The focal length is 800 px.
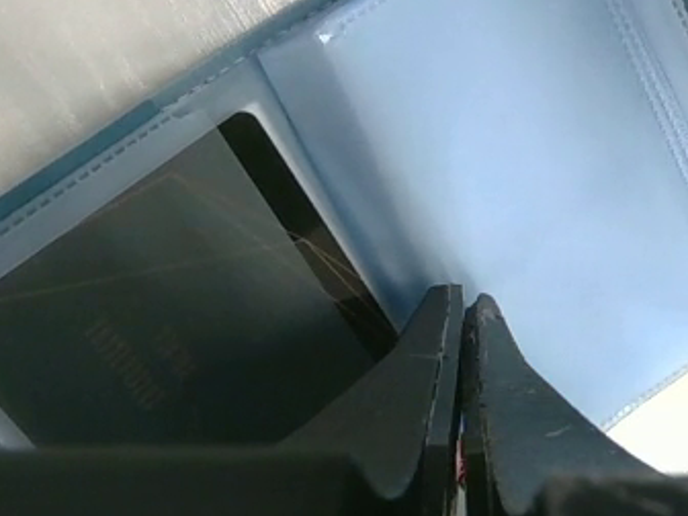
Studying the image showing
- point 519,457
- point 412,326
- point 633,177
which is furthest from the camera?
point 633,177

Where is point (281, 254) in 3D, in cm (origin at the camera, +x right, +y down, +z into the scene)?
(-1.0, -0.1, 13.0)

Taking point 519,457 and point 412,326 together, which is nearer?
point 519,457

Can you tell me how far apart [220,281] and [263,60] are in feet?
0.12

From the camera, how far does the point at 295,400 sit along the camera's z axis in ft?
0.44

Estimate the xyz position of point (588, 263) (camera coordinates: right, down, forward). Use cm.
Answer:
(4.7, 0.1, 14.9)

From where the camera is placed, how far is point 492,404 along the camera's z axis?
3.59 inches

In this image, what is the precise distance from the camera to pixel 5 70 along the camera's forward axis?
12.6cm

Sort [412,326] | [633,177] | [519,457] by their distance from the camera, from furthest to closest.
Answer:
[633,177] → [412,326] → [519,457]

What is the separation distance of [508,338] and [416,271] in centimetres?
3.0

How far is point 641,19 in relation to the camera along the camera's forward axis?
0.14 m

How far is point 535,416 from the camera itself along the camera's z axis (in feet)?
0.29

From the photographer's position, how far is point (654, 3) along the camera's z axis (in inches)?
5.48

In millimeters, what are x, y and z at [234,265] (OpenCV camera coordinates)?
(-17, 1, 127)

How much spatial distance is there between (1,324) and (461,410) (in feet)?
0.21

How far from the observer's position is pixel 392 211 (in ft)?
0.46

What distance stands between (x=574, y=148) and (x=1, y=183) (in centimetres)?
9.5

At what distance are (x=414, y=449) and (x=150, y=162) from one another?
0.06 metres

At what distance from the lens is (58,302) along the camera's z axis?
11.7cm

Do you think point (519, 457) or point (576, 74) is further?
point (576, 74)

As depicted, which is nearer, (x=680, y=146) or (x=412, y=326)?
(x=412, y=326)

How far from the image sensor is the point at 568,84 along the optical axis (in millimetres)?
140

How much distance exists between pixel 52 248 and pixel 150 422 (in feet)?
0.10
